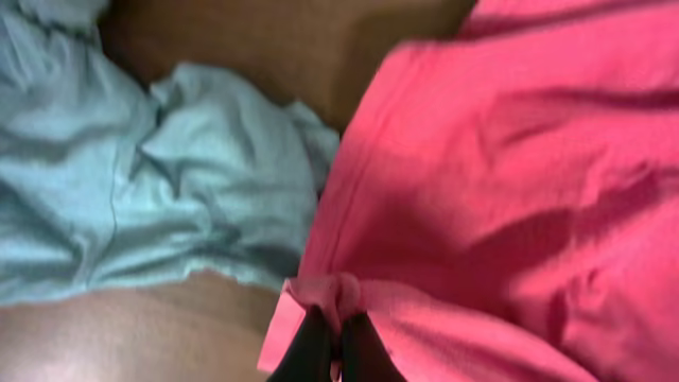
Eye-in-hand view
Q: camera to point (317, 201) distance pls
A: 198 mm
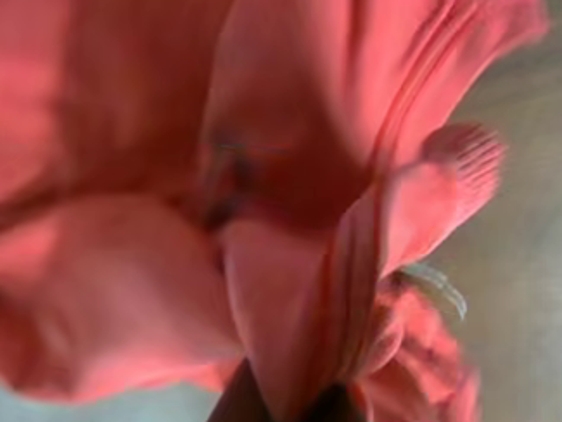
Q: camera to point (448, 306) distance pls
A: 250 mm
